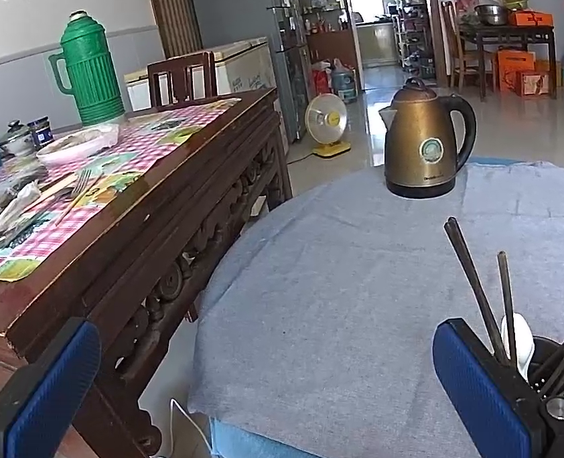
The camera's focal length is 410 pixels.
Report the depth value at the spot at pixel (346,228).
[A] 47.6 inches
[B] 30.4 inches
[B]
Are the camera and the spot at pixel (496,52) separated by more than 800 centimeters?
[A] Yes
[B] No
[B]
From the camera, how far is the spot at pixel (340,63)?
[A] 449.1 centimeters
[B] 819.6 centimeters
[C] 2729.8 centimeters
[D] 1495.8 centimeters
[A]
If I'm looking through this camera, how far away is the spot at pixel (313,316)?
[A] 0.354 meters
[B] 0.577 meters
[B]
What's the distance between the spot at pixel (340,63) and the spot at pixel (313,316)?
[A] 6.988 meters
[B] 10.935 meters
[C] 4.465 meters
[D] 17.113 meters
[C]
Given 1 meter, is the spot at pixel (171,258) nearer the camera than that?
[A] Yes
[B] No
[A]
